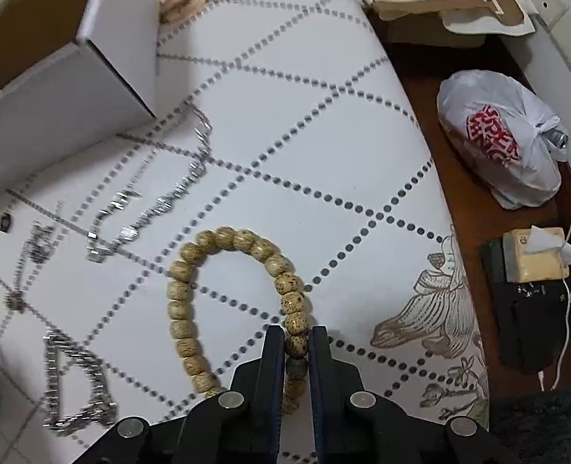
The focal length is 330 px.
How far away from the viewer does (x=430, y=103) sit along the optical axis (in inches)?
24.40

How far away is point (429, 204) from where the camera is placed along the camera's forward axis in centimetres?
13.8

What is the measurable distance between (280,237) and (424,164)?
76 millimetres

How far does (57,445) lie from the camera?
0.430 ft

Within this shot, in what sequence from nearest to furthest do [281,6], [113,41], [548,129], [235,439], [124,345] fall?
[235,439] < [113,41] < [124,345] < [281,6] < [548,129]

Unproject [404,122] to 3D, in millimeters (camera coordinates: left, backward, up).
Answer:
(-58, -147, 54)

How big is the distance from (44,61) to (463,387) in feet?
0.756

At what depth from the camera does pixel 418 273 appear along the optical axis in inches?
5.21

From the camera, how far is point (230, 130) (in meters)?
0.156

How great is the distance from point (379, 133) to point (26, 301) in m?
0.221

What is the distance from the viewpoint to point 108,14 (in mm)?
109

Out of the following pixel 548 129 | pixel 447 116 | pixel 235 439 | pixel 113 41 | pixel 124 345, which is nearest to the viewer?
pixel 235 439

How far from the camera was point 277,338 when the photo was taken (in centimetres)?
11.3

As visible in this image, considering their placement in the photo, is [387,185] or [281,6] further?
[281,6]

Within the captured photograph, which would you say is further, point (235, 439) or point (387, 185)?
point (387, 185)

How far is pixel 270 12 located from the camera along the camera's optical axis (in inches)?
6.76

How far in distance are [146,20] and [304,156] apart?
13.5cm

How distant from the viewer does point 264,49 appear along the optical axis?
16.5 centimetres

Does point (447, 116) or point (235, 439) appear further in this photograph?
point (447, 116)

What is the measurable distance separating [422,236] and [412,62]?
687 mm

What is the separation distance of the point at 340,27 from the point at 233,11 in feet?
0.229

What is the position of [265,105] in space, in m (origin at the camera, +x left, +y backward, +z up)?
(0.011, -0.157, 0.064)

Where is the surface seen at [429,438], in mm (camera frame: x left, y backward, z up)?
(-33, -59, -47)
